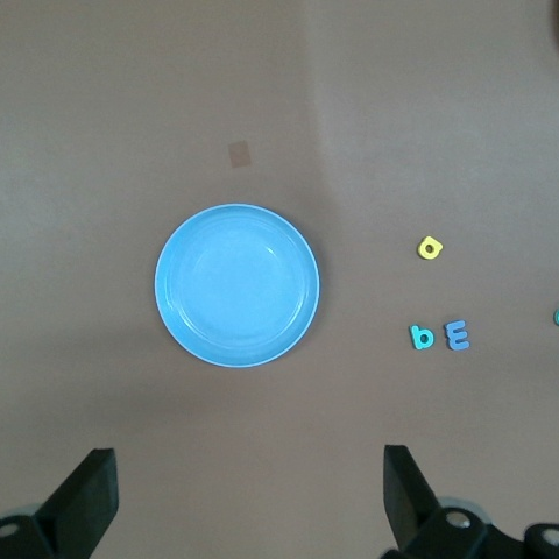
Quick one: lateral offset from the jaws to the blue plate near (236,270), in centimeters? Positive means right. -4.5
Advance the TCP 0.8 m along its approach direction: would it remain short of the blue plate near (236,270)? no
